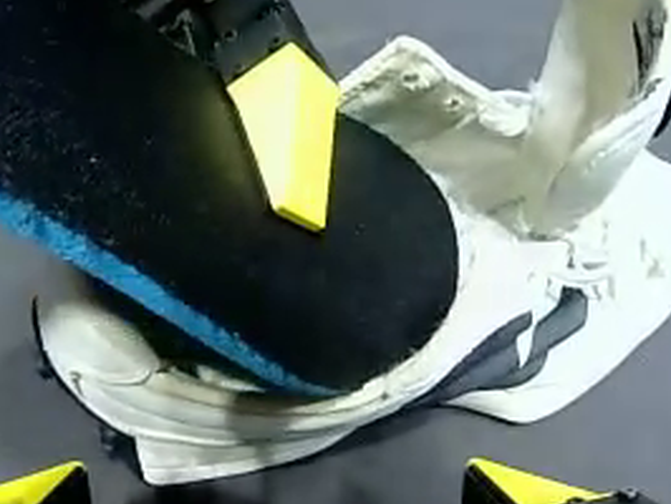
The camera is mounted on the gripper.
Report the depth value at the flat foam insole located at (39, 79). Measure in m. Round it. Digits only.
0.07
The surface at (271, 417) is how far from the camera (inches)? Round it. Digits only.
5
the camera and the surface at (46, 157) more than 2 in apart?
yes
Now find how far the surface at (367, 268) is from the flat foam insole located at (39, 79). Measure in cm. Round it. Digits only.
9
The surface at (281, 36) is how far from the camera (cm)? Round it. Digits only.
12
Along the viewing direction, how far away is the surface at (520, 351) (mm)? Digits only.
164
